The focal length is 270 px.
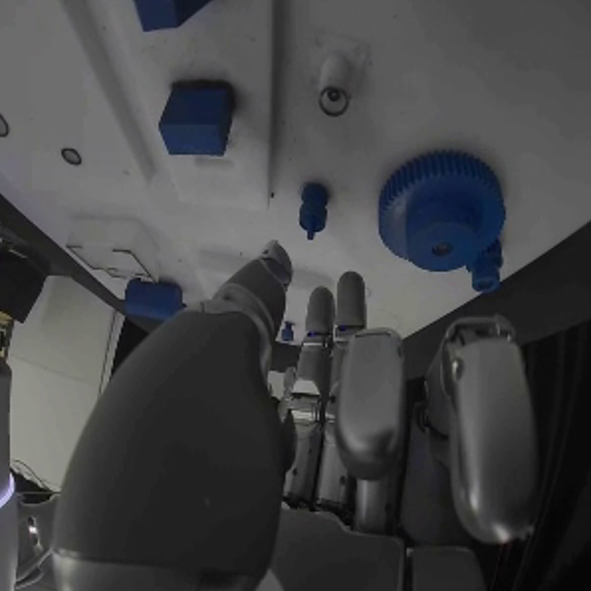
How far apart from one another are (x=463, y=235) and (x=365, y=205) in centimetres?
5.0

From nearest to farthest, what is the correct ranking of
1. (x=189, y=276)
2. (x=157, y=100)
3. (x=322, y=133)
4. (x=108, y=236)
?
1. (x=157, y=100)
2. (x=322, y=133)
3. (x=108, y=236)
4. (x=189, y=276)

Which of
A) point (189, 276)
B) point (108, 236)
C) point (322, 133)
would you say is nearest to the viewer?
point (322, 133)

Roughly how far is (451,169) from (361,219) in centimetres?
5.8

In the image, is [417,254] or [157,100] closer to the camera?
[157,100]

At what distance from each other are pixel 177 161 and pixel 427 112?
0.10 meters

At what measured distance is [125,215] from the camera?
0.540 feet

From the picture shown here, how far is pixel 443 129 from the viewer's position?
0.09m

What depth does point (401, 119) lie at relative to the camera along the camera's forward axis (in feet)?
0.31

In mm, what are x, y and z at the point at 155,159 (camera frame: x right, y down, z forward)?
(-70, -59, 123)

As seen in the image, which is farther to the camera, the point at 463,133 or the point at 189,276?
the point at 189,276

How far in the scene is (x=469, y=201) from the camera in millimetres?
100

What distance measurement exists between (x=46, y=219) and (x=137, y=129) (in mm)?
155

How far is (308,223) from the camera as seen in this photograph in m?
0.13

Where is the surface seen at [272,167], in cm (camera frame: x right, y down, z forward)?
(-1.0, -5.0, 12.6)

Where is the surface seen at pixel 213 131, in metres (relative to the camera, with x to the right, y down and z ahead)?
(-0.025, -0.044, 0.080)

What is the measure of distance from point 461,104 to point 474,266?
0.07m

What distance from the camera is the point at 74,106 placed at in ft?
0.26

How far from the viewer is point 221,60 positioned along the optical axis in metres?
0.07

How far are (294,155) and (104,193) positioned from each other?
12.5 cm

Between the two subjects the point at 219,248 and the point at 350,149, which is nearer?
the point at 350,149

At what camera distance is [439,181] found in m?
0.10

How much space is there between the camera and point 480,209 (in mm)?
102
